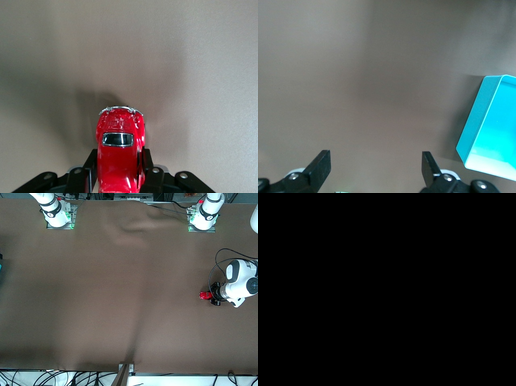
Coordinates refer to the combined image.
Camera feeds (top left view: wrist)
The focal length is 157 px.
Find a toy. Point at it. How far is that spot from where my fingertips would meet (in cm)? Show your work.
Where the fingertips would meet: pixel (120, 157), depth: about 16.4 cm
Toy: pixel (118, 137), depth: about 12.3 cm
Ahead = object depth - fingertip depth = 12.3 - 16.4 = -4.1 cm
Right of the fingertips: about 0.2 cm
Down from the fingertips: about -3.2 cm
Total distance = sqrt(ahead^2 + right^2 + down^2) = sqrt((-4.1)^2 + 0.2^2 + (-3.2)^2) = 5.2 cm
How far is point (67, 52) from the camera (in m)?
0.151
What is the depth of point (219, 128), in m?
0.145
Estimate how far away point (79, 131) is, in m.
0.170
